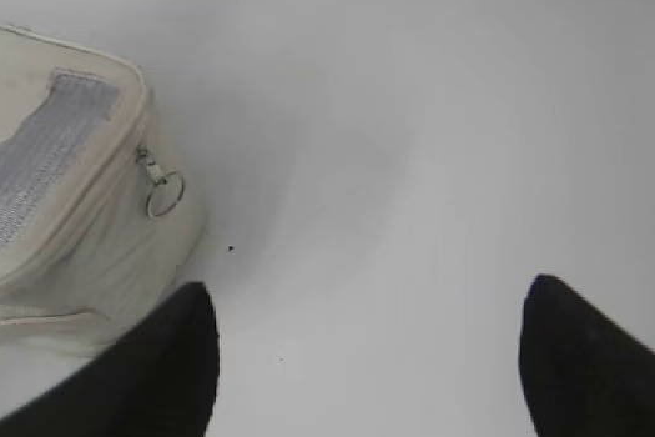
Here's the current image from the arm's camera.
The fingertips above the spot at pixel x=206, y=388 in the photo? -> yes
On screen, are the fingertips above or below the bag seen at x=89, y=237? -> below
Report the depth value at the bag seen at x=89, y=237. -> 29.3 cm
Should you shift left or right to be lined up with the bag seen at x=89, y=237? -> left
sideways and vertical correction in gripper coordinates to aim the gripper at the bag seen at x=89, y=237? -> left: 13.2 cm / down: 6.3 cm
